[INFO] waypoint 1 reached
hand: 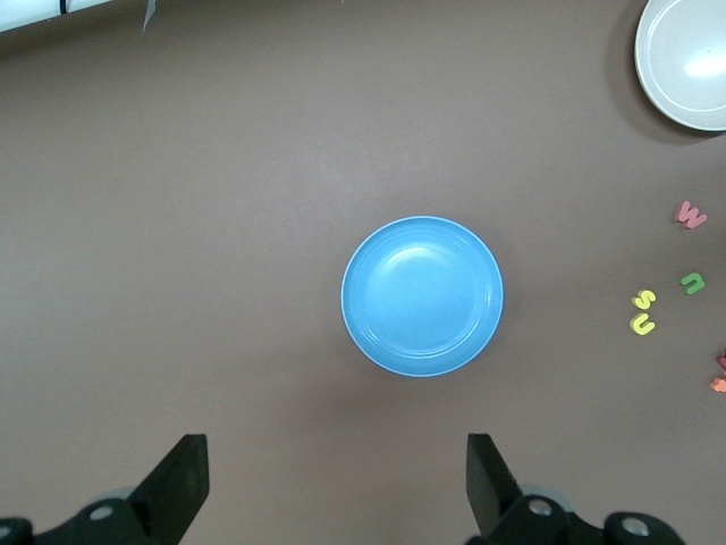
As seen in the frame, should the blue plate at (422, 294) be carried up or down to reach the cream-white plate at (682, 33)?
up
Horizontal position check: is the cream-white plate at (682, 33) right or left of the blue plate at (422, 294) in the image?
right
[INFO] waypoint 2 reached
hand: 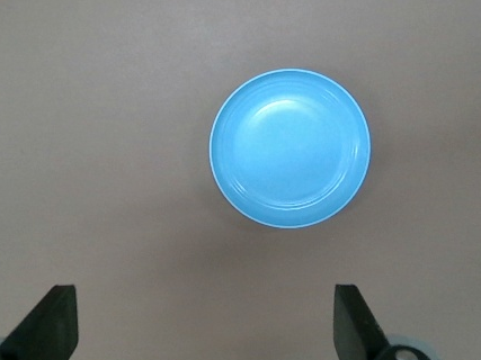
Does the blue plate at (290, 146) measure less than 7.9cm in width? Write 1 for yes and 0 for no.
0
